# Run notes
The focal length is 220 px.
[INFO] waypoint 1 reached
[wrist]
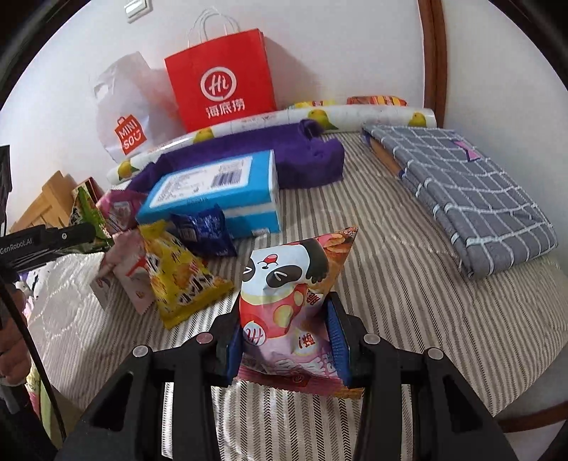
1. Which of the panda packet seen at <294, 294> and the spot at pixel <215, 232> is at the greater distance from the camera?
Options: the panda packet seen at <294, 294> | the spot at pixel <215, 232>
the spot at pixel <215, 232>
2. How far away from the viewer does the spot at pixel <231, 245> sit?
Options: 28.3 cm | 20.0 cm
20.0 cm
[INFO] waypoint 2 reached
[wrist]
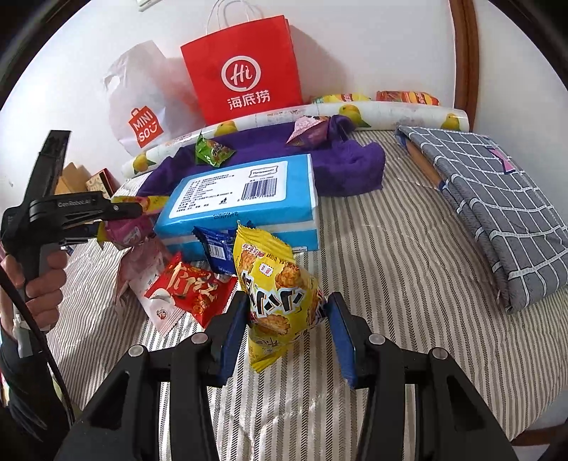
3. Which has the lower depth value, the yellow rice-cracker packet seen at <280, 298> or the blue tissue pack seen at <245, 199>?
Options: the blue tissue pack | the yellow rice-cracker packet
the yellow rice-cracker packet
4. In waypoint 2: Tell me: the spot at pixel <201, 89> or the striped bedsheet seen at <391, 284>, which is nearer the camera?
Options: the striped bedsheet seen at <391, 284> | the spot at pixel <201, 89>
the striped bedsheet seen at <391, 284>
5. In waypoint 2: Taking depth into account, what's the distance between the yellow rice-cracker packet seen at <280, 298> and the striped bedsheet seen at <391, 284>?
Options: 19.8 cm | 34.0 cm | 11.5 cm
11.5 cm
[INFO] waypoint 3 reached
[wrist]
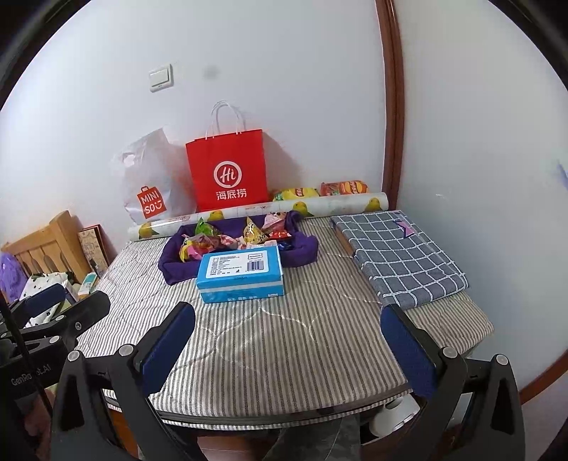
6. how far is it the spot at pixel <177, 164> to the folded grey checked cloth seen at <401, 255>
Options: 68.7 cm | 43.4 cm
68.7 cm
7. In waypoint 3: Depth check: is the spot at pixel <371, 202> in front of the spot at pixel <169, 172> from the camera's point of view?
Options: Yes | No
No
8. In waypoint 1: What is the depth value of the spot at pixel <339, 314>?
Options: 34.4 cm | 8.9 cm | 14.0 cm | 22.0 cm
8.9 cm
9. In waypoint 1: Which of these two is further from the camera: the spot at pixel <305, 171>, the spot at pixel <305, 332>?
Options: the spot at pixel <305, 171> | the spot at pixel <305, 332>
the spot at pixel <305, 171>
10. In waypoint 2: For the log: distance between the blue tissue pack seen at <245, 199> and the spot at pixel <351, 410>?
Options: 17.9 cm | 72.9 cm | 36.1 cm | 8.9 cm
17.9 cm
